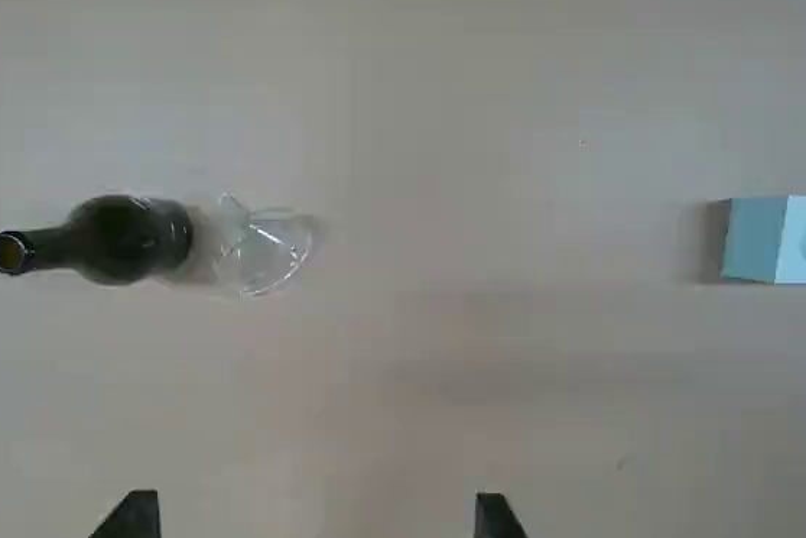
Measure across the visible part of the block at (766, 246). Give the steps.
Physical size ≈ 9.1 cm
Endpoints: (766, 197), (766, 281)
Size in pixels = 281 - 197 = 84 px
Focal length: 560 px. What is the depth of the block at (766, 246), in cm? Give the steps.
Depth = focal length × physical size / size in pixels = 560 × 9.1 / 84 = 60.7 cm
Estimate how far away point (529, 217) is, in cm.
64.3
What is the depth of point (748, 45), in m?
0.611
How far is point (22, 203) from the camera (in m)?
0.636
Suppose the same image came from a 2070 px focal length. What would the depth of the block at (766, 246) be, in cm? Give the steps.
Depth = focal length × physical size / size in pixels = 2070 × 9.1 / 84 = 224.2 cm
